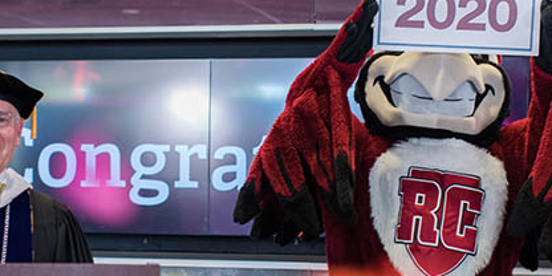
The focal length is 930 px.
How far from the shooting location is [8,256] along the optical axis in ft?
8.10

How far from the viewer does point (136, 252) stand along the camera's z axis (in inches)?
133

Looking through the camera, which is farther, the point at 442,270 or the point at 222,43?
the point at 222,43

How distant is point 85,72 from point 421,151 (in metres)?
1.48

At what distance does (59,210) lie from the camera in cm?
265

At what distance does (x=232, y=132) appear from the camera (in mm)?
3389

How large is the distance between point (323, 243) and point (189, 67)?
0.81 m

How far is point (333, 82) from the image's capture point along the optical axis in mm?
2393

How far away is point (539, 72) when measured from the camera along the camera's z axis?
234 cm

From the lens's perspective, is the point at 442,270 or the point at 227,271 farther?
the point at 227,271

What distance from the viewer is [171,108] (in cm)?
340

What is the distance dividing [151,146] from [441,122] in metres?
1.29

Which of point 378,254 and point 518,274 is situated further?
point 518,274

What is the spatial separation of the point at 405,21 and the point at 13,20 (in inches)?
68.3

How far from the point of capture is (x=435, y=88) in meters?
2.47

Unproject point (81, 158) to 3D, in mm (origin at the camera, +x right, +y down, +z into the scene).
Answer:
(-724, 76, 3415)

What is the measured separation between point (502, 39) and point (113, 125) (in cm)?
164

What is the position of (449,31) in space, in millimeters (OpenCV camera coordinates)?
(416, -257, 2264)

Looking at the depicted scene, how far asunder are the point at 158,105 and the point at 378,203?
1.23 m

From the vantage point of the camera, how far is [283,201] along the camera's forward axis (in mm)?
2365

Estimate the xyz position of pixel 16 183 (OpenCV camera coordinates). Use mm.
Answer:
(-733, 129, 2582)
